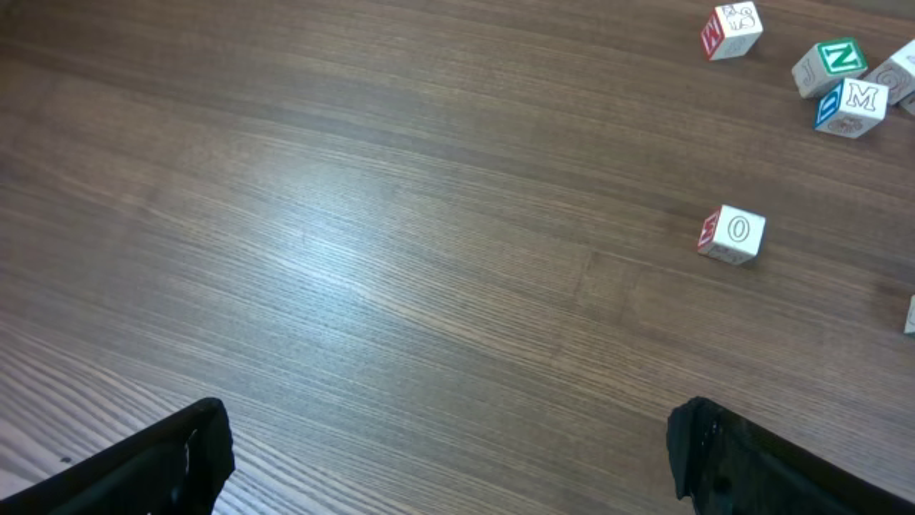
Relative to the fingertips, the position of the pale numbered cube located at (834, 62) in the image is higher.
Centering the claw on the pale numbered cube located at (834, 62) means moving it 11.7 in to the right and 2.0 in up.
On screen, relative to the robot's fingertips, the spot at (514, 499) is lower.
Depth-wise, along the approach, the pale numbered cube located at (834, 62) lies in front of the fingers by 12.8 in.
